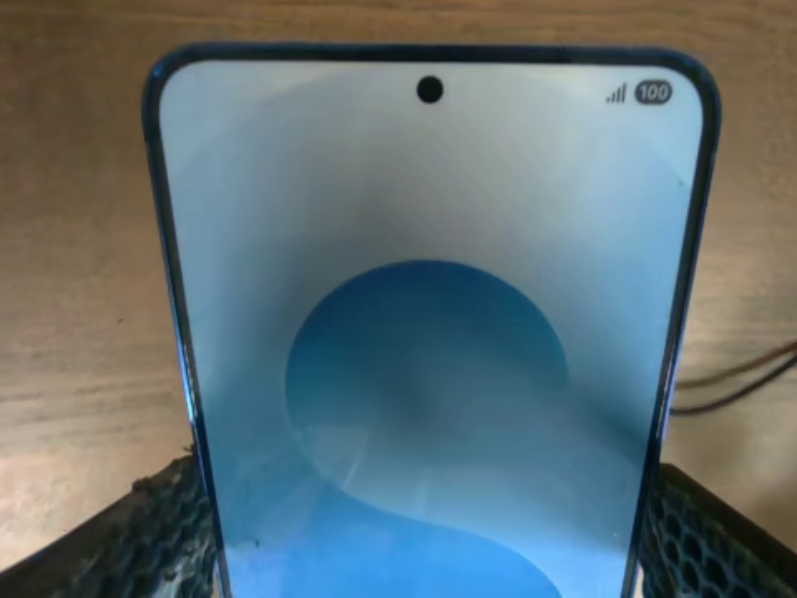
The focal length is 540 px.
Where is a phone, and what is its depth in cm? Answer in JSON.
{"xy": [432, 198], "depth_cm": 7.6}
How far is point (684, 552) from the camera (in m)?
0.080
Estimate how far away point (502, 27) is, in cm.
21.2
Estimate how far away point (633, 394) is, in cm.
8.4
